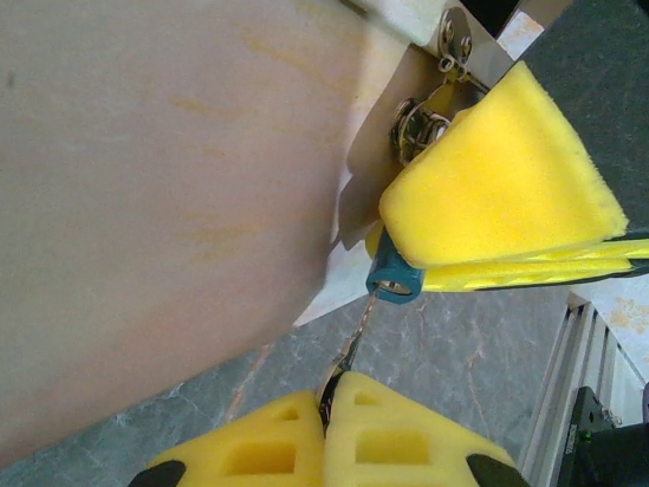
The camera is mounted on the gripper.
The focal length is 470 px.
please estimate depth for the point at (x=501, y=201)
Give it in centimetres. It's roughly 7.7 cm from the lens.
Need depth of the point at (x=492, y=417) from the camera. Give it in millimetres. Close to 373 mm.
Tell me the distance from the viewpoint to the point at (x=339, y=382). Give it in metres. Looks like 0.088 m.
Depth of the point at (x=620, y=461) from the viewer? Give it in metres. Roughly 0.400 m.
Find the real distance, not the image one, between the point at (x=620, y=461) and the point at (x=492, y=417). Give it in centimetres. approx 13.0 cm
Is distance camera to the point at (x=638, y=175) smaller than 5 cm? no
